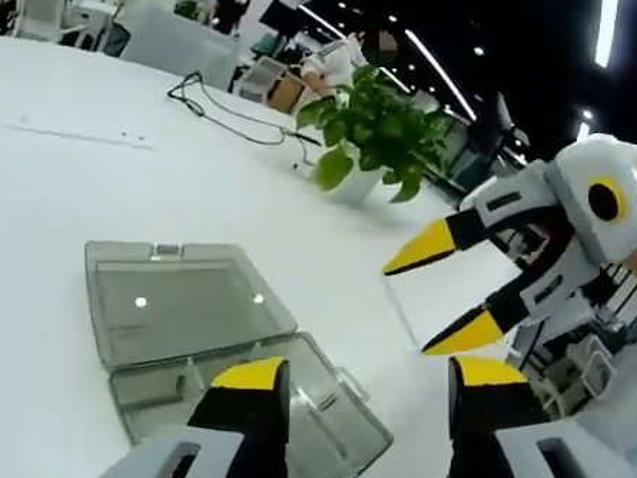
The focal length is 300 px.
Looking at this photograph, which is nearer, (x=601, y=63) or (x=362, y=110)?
(x=362, y=110)

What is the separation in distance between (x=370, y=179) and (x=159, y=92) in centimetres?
58.6

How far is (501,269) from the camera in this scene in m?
1.13

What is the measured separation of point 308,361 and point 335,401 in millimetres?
39

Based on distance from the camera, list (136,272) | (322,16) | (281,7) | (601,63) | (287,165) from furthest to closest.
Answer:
(322,16) > (281,7) > (601,63) > (287,165) > (136,272)

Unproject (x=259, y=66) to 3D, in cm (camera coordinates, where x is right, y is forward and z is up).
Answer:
(-58.9, 240.6, 154.8)

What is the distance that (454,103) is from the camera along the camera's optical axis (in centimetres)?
467.4

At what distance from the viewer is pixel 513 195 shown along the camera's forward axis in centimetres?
16.0

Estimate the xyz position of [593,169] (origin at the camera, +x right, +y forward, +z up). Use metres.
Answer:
(0.139, 0.104, 0.035)

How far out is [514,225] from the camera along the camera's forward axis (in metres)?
0.16

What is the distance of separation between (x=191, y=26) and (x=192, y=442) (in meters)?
1.19

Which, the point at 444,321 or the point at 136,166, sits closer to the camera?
the point at 136,166

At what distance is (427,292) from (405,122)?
0.35 metres

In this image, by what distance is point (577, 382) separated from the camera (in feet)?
5.36

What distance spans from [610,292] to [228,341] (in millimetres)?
3843

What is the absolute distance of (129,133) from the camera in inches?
16.15

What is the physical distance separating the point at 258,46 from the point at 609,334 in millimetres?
5014

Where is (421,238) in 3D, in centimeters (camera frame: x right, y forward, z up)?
(6.0, 17.1, 0.0)

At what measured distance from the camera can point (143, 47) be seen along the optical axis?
75.1cm

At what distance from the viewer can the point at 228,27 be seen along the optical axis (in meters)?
2.96

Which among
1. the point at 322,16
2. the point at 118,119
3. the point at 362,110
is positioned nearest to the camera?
the point at 118,119

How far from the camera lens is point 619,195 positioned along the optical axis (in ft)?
0.30

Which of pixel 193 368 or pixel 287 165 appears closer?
pixel 193 368
